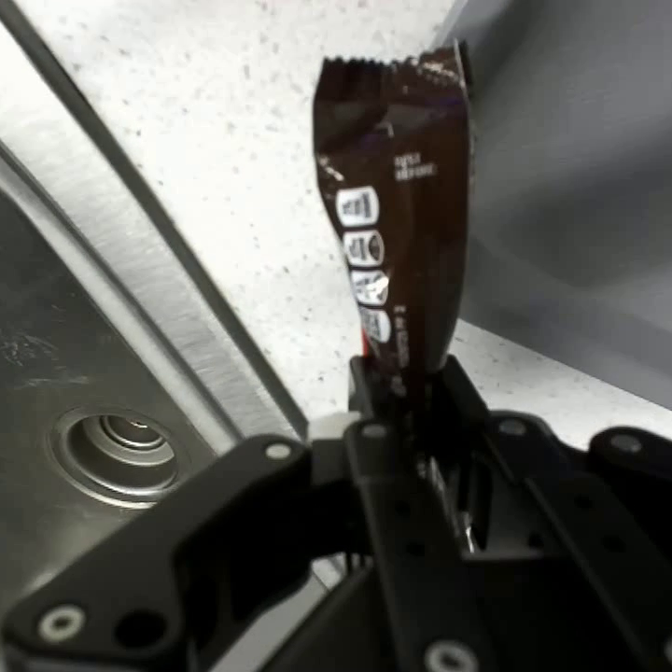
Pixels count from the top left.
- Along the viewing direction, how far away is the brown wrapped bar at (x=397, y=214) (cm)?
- 12.6 centimetres
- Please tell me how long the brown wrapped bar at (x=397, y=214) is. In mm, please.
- 64 millimetres
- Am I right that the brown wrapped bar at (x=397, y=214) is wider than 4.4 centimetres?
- No
